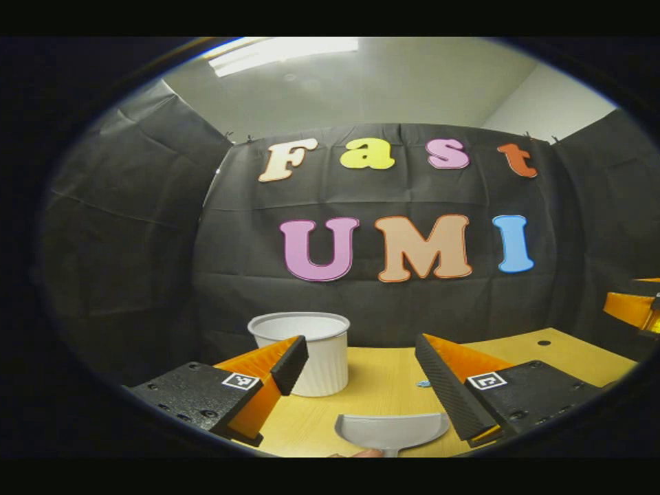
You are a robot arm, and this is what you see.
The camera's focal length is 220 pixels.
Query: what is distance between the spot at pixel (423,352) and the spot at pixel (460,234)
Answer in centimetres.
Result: 65.2
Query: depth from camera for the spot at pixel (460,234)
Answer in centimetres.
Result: 62.4
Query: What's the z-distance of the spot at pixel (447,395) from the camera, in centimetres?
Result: 6.2
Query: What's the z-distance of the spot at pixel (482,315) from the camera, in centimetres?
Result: 55.7
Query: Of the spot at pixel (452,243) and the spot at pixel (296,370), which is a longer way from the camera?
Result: spot at pixel (452,243)
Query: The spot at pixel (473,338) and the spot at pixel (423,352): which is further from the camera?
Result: spot at pixel (473,338)
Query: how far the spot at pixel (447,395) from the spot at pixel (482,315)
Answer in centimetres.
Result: 69.2
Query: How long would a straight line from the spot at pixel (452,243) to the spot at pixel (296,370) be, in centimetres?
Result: 67.3
